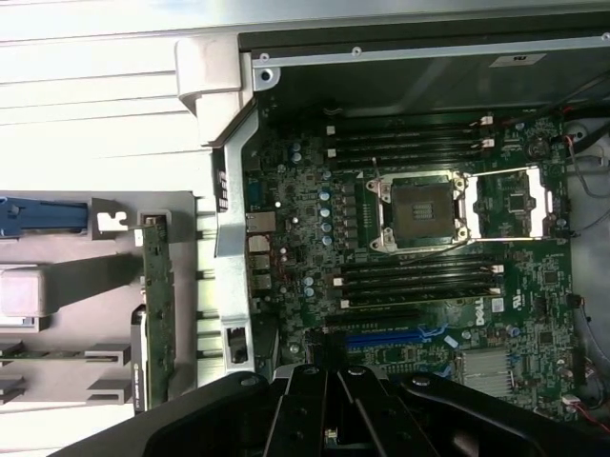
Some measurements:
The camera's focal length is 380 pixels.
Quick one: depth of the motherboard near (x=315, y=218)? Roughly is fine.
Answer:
0.35m
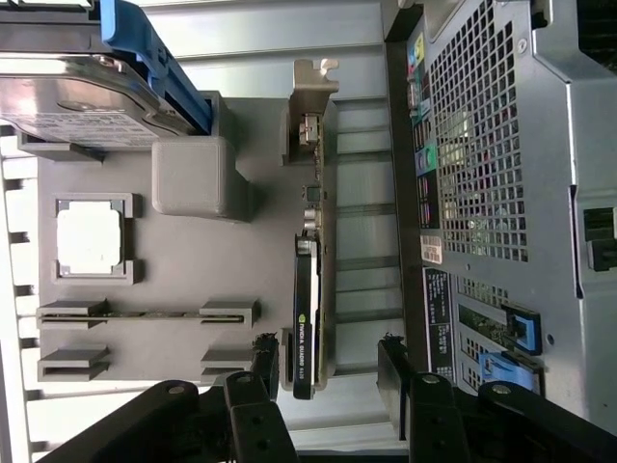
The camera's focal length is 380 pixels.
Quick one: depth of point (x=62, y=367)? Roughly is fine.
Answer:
0.26m
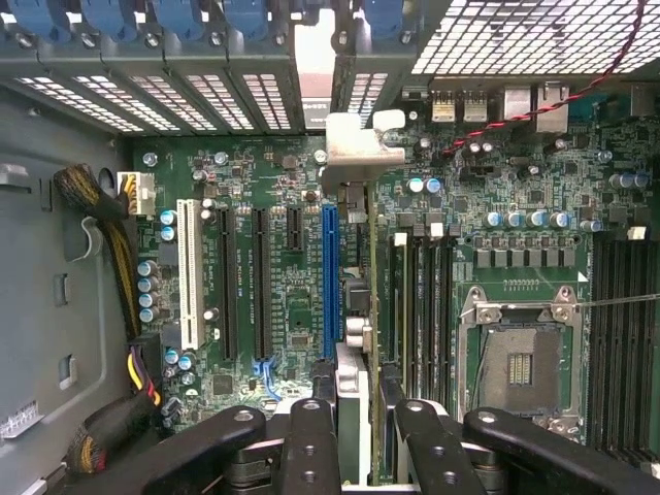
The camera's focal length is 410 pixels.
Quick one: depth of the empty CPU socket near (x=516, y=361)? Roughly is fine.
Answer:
0.25m
